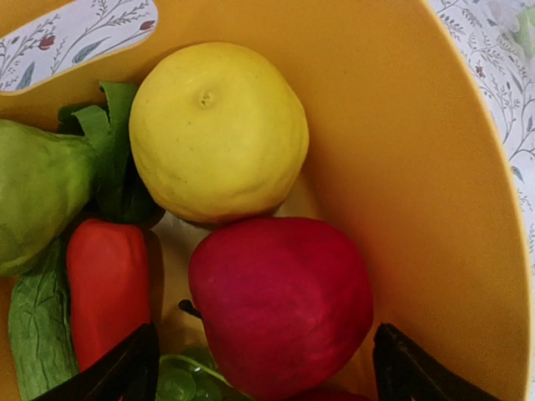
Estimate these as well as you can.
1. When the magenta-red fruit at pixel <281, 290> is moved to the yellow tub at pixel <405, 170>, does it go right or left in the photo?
right
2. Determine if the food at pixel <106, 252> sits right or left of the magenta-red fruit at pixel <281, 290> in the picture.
left
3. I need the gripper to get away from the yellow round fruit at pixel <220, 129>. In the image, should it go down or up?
down
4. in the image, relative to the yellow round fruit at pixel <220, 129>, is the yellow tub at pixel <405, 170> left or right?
right
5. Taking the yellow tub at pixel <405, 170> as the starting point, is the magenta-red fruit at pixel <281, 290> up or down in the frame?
down
